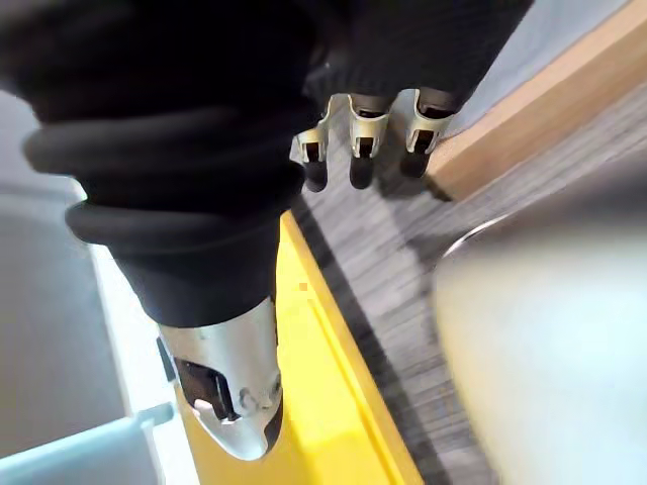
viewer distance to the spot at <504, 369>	0.08 m
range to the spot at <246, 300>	0.07 m
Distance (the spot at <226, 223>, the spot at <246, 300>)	0.02 m
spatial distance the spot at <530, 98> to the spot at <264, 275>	0.47 m
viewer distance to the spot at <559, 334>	0.07 m
